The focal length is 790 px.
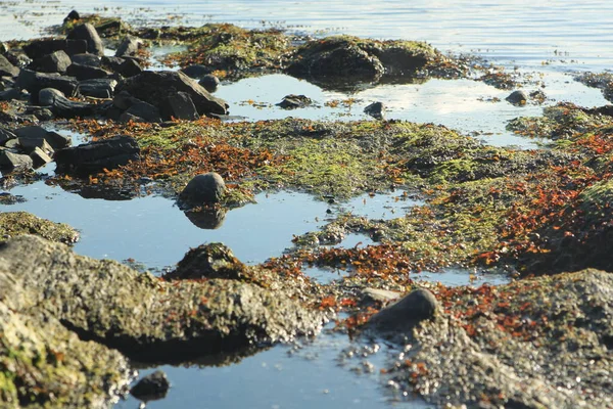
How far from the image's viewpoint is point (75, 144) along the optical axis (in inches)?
821

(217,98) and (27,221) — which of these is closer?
(27,221)

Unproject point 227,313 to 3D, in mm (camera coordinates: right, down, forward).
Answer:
(-995, 1367, 9969)

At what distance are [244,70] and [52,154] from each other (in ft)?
47.4

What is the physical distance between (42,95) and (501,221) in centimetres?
1633

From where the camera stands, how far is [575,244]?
40.9 ft

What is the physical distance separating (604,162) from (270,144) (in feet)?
25.9

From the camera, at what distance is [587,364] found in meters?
9.23

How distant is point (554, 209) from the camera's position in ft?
46.0

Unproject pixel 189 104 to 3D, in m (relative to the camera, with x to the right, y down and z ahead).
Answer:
(-3.42, -2.91, 23.19)

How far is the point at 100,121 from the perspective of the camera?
23.4m

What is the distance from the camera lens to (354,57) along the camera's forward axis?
31.8 meters

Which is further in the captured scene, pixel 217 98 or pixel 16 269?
pixel 217 98

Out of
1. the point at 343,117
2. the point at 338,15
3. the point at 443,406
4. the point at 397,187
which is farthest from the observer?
the point at 338,15

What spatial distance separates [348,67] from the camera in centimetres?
3178

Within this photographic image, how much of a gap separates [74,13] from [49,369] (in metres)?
42.1

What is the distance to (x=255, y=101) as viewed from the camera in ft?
86.6

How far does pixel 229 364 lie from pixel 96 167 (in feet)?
32.4

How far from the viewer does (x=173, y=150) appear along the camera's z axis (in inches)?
757

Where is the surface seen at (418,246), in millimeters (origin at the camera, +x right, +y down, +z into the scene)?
(1907, 723, 13523)

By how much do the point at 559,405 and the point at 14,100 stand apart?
21335 millimetres

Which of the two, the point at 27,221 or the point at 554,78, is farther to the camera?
the point at 554,78

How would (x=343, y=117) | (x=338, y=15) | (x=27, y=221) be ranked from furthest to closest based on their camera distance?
(x=338, y=15) > (x=343, y=117) > (x=27, y=221)
